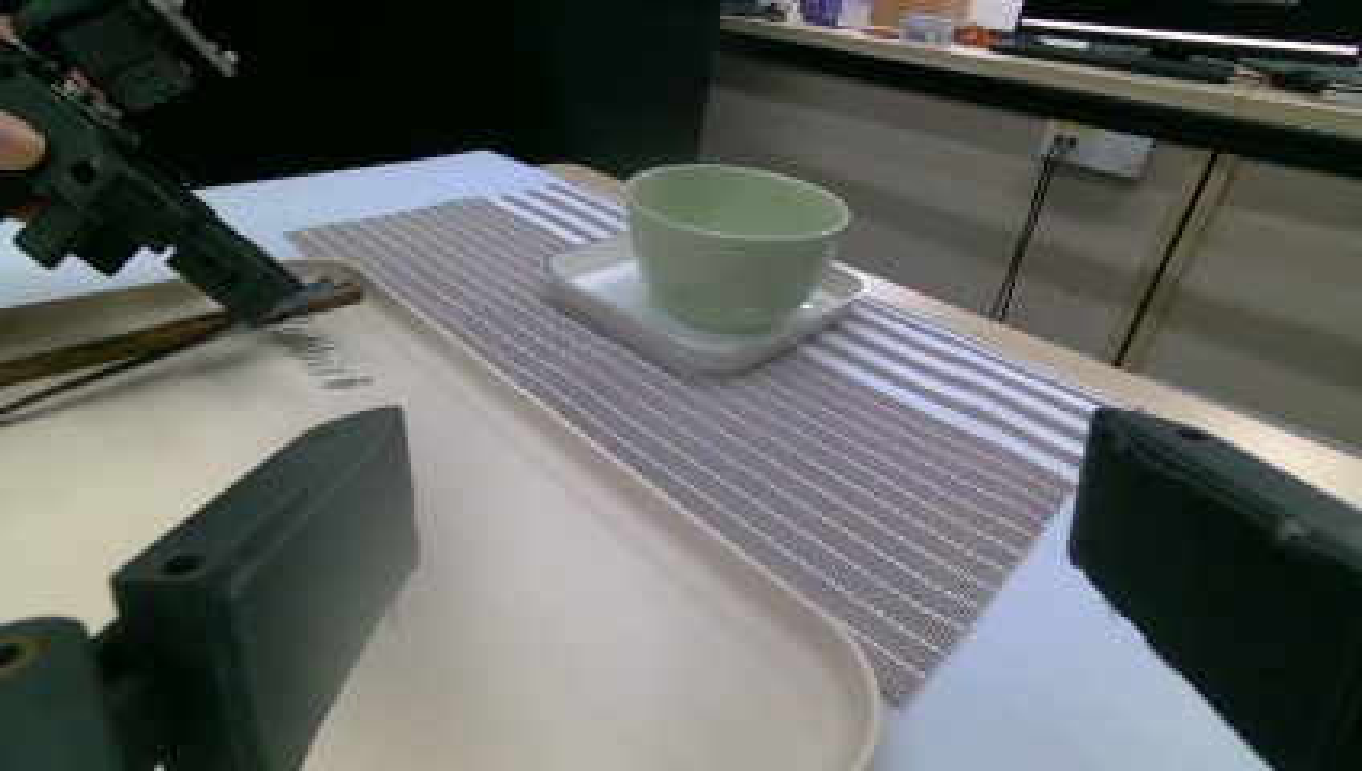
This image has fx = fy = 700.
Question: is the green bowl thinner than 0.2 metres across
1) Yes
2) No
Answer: 1

